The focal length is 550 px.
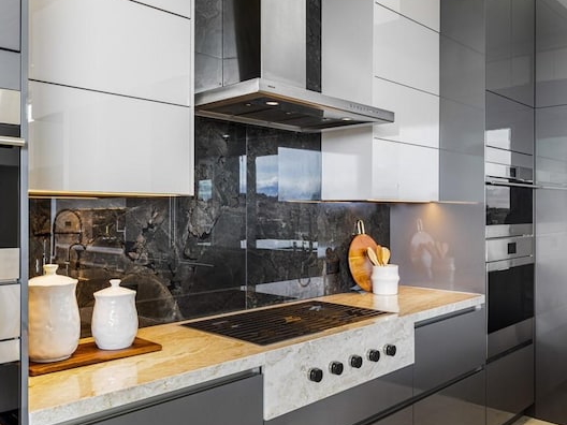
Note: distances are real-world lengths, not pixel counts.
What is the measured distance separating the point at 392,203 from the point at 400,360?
1.23 m

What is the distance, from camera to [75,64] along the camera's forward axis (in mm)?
1578

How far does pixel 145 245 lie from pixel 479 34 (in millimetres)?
2202

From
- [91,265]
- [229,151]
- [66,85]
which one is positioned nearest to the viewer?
[66,85]

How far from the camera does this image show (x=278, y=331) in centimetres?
208

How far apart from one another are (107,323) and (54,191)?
1.55 feet

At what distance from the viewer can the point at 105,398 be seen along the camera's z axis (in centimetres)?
137

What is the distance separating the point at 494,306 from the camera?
123 inches

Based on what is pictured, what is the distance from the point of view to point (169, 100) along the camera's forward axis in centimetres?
183

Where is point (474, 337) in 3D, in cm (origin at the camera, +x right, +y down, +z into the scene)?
(101, 67, 294)

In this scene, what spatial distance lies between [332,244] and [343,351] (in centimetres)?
99

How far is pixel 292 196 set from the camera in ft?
8.97

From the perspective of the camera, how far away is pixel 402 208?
332 cm

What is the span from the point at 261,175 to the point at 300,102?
1.83 feet

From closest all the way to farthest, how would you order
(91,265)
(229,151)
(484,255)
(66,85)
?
(66,85) → (91,265) → (229,151) → (484,255)

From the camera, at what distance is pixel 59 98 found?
60.9 inches

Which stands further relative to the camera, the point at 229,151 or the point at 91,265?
the point at 229,151

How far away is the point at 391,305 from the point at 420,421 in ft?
1.76

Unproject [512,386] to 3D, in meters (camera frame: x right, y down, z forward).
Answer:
(1.36, 1.03, 3.27)

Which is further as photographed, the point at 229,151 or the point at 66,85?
the point at 229,151

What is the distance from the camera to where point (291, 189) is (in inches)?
107

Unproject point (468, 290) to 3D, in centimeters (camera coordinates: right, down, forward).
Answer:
(103, 43, 307)

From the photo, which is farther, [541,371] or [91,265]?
[541,371]
